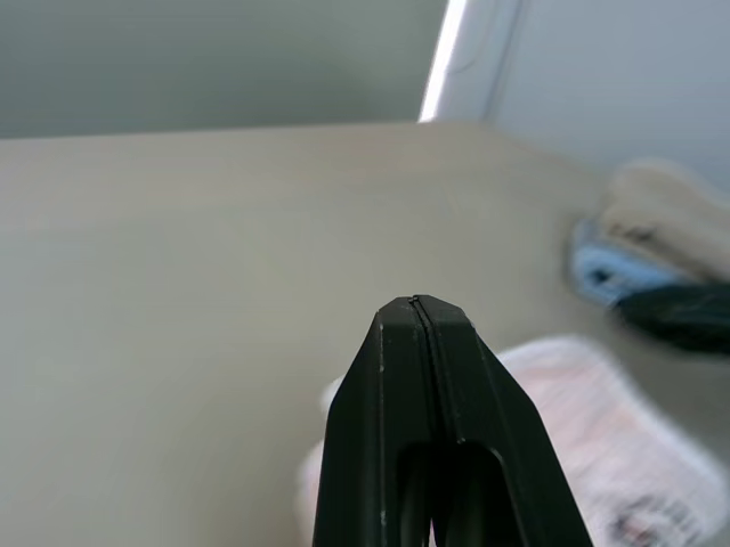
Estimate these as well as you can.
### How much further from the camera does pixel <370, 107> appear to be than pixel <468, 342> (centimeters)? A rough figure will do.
It's 75 cm farther away.

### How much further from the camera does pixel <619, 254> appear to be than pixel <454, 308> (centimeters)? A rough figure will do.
It's 27 cm farther away.

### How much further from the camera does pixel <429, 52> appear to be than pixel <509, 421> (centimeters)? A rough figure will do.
It's 78 cm farther away.

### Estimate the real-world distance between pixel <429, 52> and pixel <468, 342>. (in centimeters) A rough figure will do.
I'd say 89 cm.

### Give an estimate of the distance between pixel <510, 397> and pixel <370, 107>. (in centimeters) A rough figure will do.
approx 82 cm

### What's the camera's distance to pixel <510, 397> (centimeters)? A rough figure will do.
6 cm, roughly.

